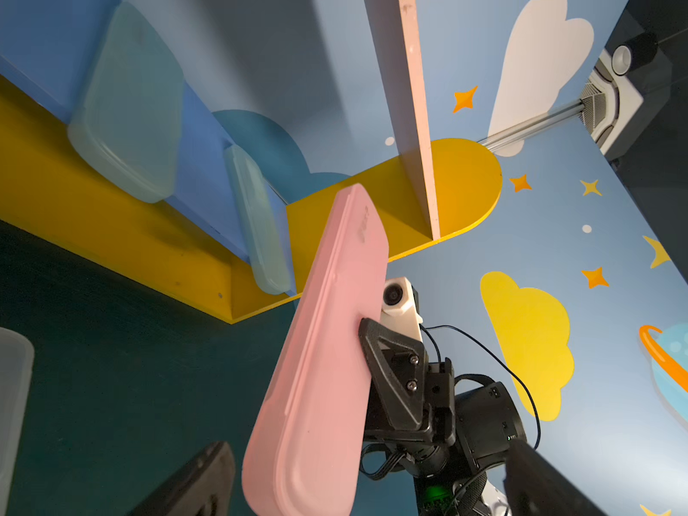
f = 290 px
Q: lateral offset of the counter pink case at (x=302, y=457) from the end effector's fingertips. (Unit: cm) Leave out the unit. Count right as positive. -3.0
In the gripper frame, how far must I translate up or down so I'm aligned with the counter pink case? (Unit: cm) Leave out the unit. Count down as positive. +3.5
